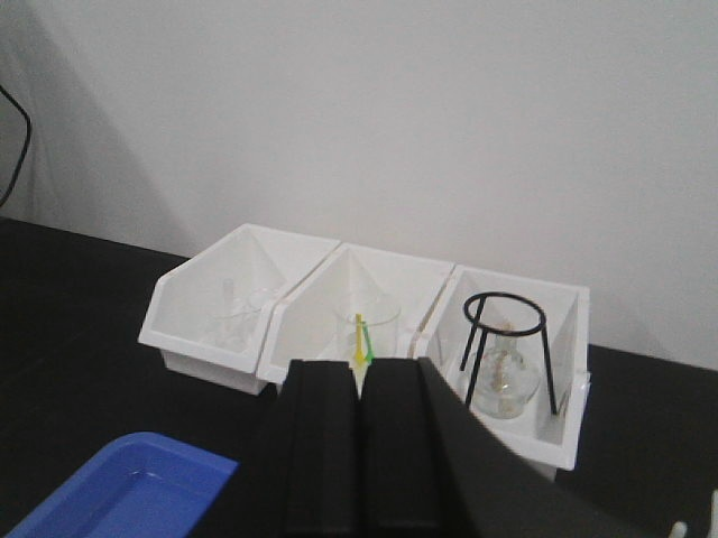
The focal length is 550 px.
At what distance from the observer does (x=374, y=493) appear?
0.255 feet

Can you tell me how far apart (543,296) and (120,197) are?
0.717 metres

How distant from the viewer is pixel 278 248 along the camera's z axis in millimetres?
791

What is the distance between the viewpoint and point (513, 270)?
2.407ft

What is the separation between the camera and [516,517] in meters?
0.066

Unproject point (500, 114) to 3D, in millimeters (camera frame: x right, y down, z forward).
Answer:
(171, -166, 660)

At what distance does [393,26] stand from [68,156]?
0.634 meters

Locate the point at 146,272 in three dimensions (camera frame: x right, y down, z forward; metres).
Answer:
(-0.344, 0.031, 0.909)

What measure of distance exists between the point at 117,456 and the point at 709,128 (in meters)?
0.679

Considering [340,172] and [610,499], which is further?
[340,172]

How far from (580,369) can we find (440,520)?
1.563ft

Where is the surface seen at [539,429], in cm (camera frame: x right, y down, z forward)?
(19.2, 18.6, 58.7)

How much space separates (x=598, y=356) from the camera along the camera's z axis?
0.708m

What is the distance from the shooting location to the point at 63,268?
92.0 centimetres

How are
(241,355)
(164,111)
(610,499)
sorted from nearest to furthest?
(610,499) → (241,355) → (164,111)

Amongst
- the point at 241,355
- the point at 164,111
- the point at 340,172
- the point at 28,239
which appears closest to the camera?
the point at 241,355

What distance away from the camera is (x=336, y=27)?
2.280 feet

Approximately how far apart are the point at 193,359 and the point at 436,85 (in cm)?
43.6

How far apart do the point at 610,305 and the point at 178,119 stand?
0.666 metres

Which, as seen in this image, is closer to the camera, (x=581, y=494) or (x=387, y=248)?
(x=581, y=494)

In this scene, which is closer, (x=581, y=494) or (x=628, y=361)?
(x=581, y=494)

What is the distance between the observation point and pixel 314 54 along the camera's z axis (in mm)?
720

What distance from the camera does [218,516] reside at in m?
0.071
